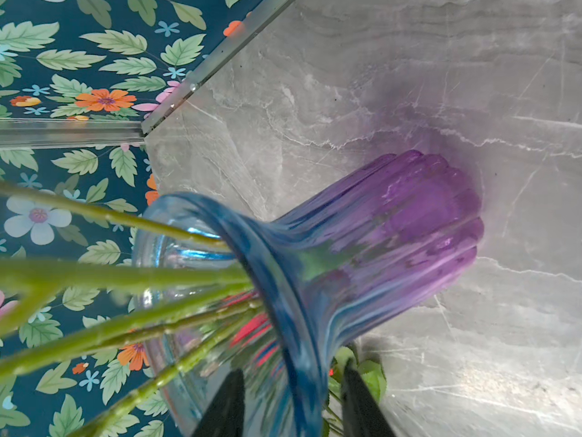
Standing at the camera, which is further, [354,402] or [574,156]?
[574,156]

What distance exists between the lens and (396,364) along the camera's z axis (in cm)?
31.3

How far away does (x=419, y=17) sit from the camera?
24.1cm

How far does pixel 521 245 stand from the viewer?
0.226 m

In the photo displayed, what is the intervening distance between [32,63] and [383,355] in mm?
510

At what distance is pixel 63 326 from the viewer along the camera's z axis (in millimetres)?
521

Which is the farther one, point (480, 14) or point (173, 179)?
point (173, 179)

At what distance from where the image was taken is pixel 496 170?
8.94 inches

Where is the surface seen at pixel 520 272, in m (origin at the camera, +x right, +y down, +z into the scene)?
(0.170, 0.038, 0.230)

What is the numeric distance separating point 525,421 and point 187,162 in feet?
1.598

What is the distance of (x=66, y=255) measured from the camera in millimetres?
536

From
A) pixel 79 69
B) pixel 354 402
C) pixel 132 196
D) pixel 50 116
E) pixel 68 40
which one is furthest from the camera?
pixel 132 196

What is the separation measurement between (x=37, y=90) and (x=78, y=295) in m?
0.319

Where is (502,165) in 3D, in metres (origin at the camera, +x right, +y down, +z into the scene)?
(0.154, -0.036, 0.225)

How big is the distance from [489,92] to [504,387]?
21.7cm

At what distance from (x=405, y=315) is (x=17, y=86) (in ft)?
1.762

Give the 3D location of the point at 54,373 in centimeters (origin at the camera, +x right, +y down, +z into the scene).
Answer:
(-38.7, 23.7, 50.5)

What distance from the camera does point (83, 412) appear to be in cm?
52.5

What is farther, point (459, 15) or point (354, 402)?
point (459, 15)

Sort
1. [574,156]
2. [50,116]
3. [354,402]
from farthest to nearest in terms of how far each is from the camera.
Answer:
[50,116] > [574,156] > [354,402]

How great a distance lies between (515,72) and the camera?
209 mm

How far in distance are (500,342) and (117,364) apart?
1.987ft

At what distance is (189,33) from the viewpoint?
383mm
